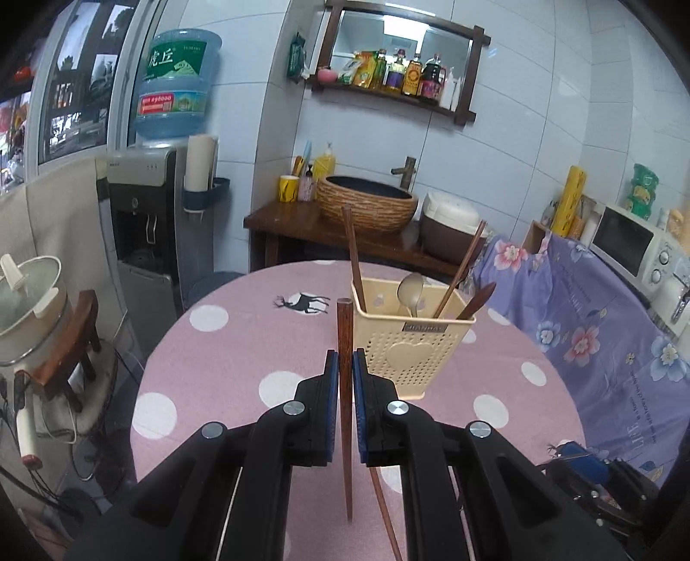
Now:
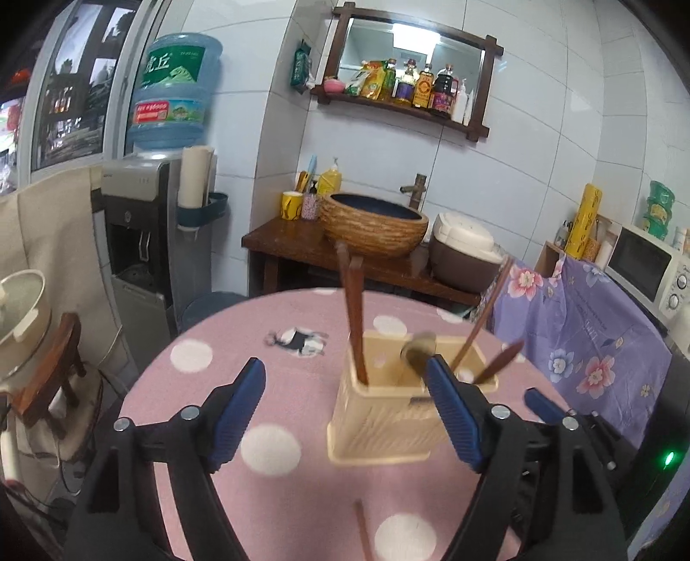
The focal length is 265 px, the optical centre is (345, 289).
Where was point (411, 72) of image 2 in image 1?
[400, 61]
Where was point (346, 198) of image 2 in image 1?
[340, 180]
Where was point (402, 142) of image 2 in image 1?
[392, 127]
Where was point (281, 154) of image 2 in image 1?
[278, 141]
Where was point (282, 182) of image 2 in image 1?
[279, 167]
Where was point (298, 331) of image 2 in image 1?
[303, 294]
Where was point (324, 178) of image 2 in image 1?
[319, 162]
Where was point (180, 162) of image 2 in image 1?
[186, 149]
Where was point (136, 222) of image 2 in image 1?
[143, 207]
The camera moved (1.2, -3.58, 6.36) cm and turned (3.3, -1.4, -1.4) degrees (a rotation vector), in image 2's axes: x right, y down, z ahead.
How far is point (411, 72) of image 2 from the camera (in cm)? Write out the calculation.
Same point in image 1: (400, 61)
Lens distortion: too large to triangulate
Estimated depth ≈ 78.9 cm
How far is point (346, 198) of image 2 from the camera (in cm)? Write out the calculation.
Same point in image 1: (340, 180)
Lens distortion: too large to triangulate
Estimated depth ≈ 101.1 cm
